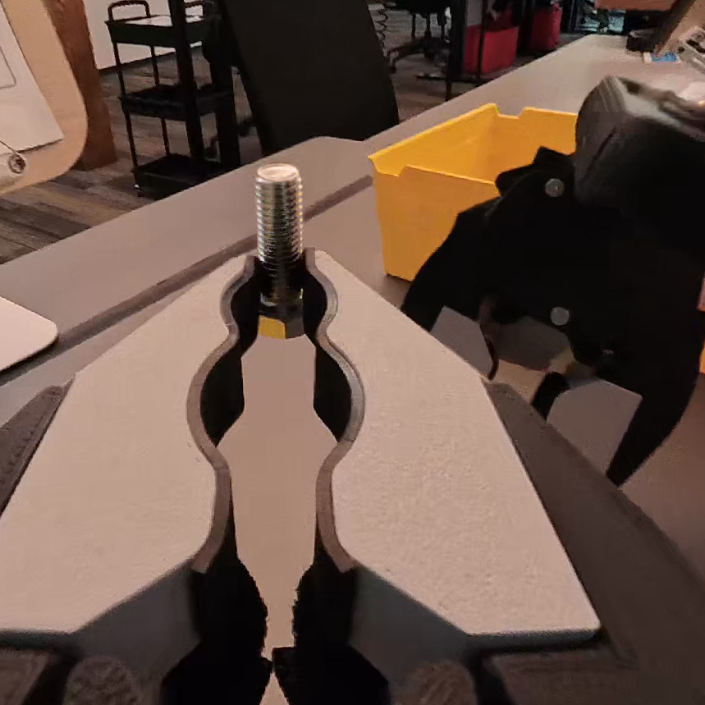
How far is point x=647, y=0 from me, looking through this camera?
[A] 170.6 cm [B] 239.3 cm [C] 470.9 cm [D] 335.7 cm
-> A
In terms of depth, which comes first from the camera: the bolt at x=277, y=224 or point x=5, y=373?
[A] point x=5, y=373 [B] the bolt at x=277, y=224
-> B
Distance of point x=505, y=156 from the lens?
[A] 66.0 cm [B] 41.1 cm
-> A
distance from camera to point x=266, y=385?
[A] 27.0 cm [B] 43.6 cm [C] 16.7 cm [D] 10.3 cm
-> B
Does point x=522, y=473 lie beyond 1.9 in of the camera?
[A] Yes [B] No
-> A
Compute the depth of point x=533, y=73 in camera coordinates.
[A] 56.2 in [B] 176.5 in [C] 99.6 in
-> A
